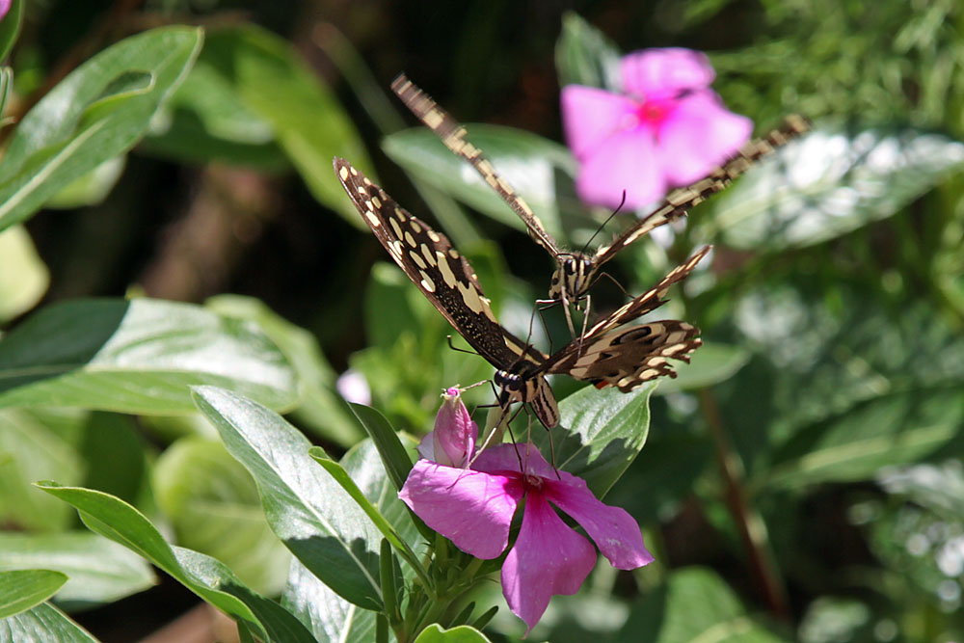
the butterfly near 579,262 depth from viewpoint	0.29 metres
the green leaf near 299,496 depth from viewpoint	0.25 metres
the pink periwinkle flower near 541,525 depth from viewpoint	0.24 metres
